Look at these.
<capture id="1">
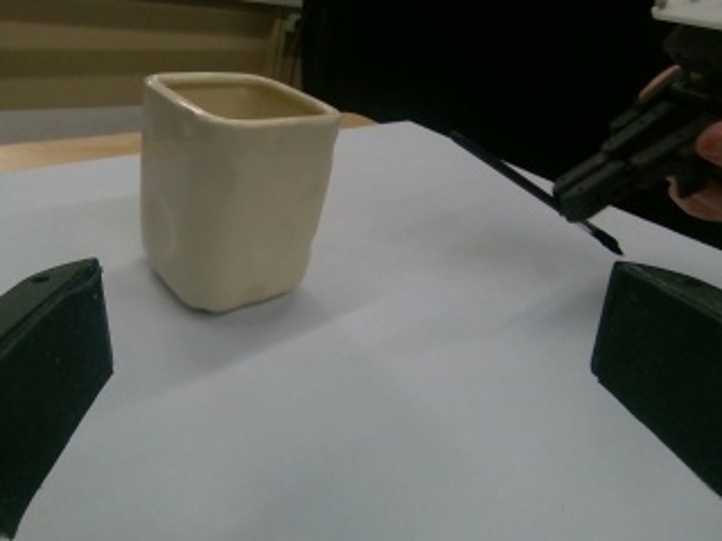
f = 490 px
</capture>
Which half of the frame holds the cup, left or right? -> left
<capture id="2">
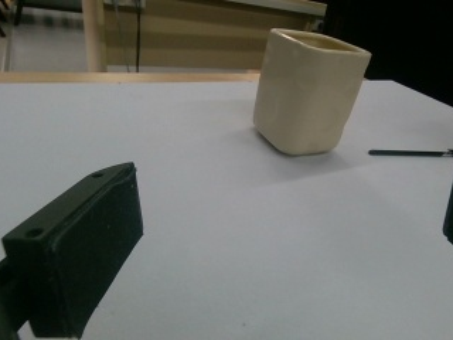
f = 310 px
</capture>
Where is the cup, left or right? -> right
